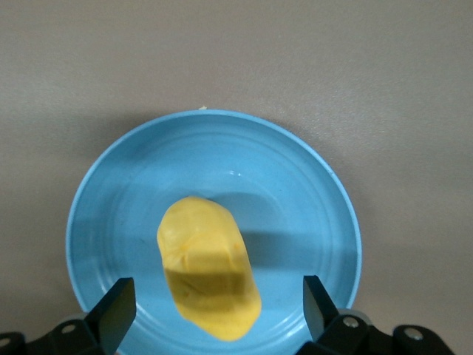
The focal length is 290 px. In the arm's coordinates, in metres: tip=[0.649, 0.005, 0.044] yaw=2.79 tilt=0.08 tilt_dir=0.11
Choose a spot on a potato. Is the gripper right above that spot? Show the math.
Potato: at (209, 268)
Where the gripper would land: (219, 282)
Error right in the picture ≈ -0.005 m
Error up in the picture ≈ 0.012 m
Picture right, in the arm's axes = (cos(yaw), sin(yaw)) = (cos(2.79), sin(2.79)) = (-0.939, 0.344)
Picture up, in the arm's axes = (-sin(yaw), cos(yaw)) = (-0.344, -0.939)
Move = error right × picture right + error up × picture up = -0.005 × (-0.939, 0.344) + 0.012 × (-0.344, -0.939) = (0.001, -0.013) m
Target = tip + move = (0.649, 0.005) + (0.001, -0.013) = (0.650, -0.008) m
Length of the move = √(0.001² + (-0.013)²) = 0.013 m
Lined up (within 0.02 m)? 0.013 < 0.02, so yes
